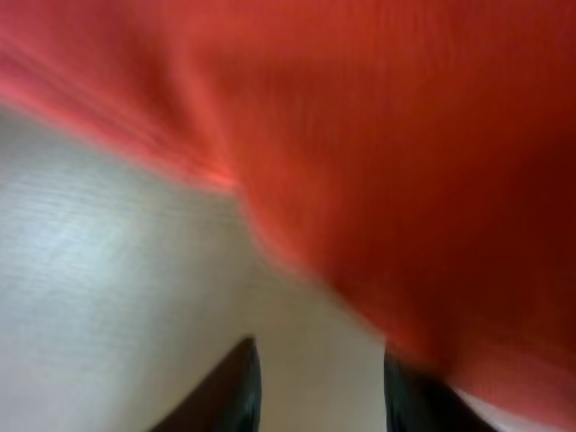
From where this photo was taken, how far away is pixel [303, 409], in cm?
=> The range from the camera to pixel [303, 409] is 17.7 cm.
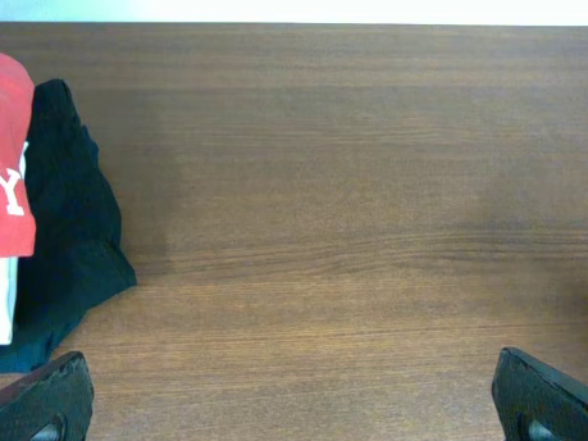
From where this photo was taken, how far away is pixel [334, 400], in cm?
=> The range from the camera to pixel [334, 400] is 34.7 cm.
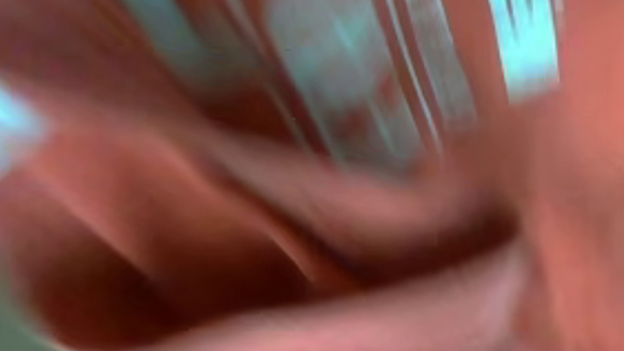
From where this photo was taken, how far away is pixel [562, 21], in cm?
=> The range from the camera to pixel [562, 21] is 15.4 cm.
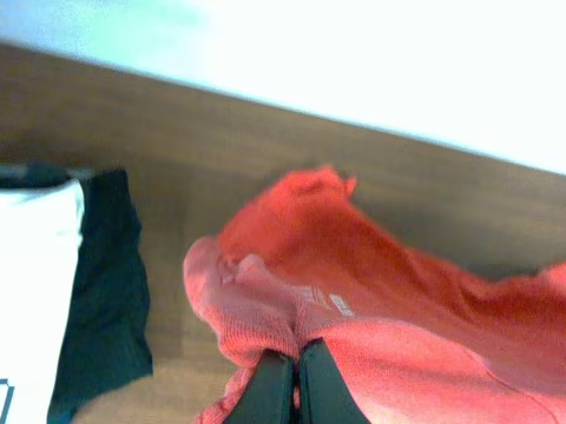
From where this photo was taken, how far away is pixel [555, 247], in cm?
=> The range from the camera to pixel [555, 247] is 61.8 cm.
